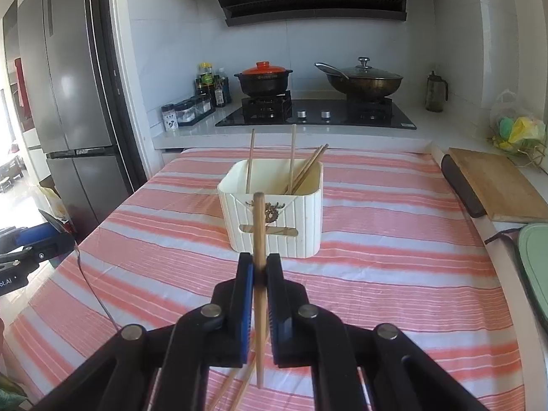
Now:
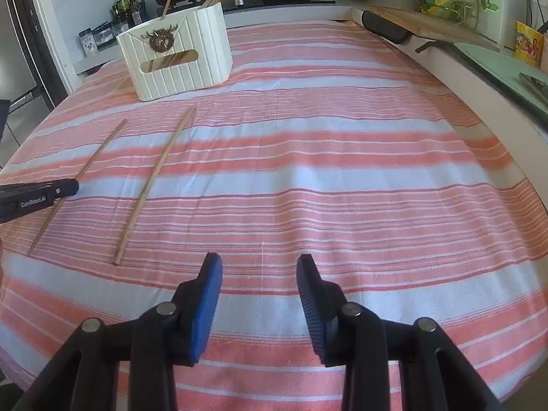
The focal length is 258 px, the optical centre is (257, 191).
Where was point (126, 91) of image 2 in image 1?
[215, 223]
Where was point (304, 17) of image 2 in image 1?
[386, 148]
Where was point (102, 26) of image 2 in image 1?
[185, 103]
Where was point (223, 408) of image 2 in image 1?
out of view
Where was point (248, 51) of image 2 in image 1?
[337, 205]
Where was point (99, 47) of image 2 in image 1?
[180, 126]
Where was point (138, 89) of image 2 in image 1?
[231, 238]
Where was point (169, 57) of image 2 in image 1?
[270, 227]
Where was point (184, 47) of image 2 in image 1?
[286, 224]
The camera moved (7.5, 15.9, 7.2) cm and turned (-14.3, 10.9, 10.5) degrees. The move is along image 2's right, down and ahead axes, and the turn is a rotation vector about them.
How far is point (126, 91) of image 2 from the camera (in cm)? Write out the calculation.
Same point in image 1: (215, 223)
Lens distortion: too large to triangulate
Estimated depth ≈ 43.6 cm
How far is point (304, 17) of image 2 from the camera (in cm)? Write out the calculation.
Same point in image 1: (386, 148)
Lens distortion: too large to triangulate
Estimated depth ≈ 65.4 cm
